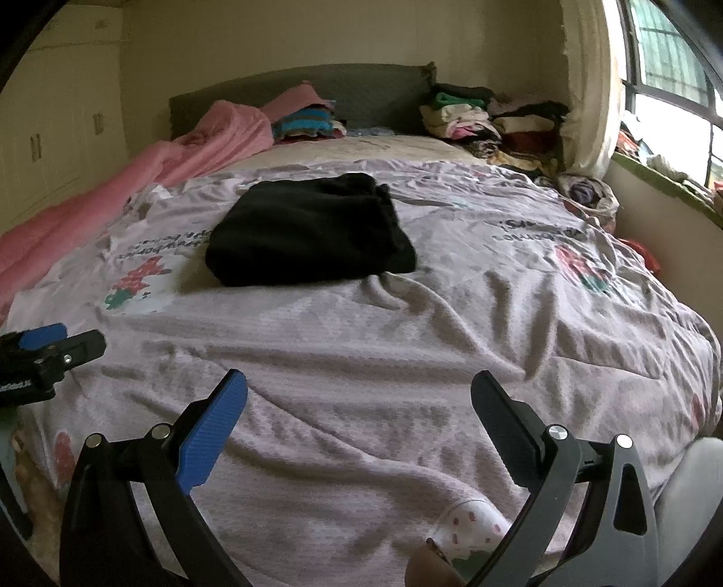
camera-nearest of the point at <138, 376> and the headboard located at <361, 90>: the point at <138, 376>
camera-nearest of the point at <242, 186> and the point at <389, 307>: the point at <389, 307>
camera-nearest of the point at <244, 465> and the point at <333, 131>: the point at <244, 465>
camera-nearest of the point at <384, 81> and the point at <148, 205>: the point at <148, 205>
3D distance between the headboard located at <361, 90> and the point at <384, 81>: 19.2 centimetres
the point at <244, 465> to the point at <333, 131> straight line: 180.0 centimetres
